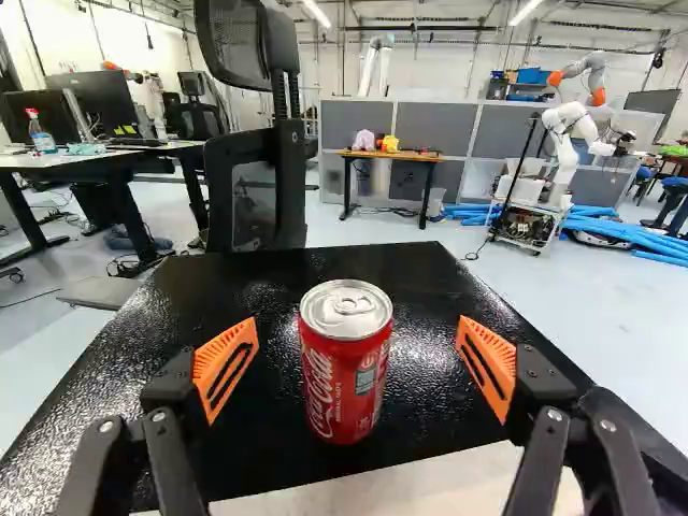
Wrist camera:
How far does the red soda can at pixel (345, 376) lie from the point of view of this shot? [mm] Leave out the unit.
145
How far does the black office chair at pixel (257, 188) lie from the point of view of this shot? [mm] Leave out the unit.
567
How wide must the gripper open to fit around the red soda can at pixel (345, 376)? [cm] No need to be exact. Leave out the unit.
5
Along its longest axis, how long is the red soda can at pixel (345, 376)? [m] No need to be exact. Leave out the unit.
0.11
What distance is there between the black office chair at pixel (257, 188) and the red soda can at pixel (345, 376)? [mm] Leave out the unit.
528
